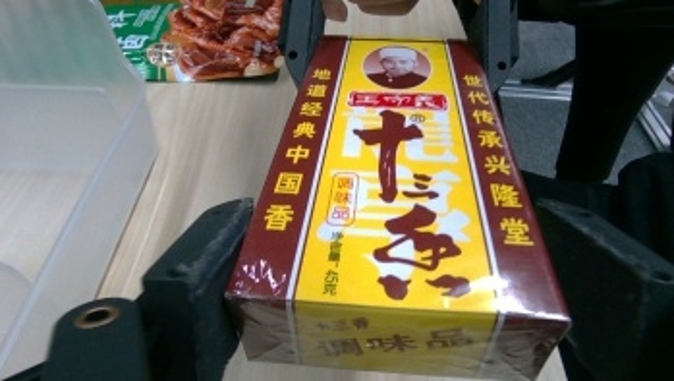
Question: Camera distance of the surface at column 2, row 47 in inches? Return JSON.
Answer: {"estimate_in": 9.6}

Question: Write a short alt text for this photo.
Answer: A yellow and dark red box with Chinese writing is held by black gripper fingers above a light wooden table.

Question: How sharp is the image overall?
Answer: The image is a little soft and grainy, but the large writing on the package is still clear.

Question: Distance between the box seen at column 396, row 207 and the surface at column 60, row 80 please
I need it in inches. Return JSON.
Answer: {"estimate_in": 10.1}

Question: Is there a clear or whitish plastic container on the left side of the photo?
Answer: Yes, there is.

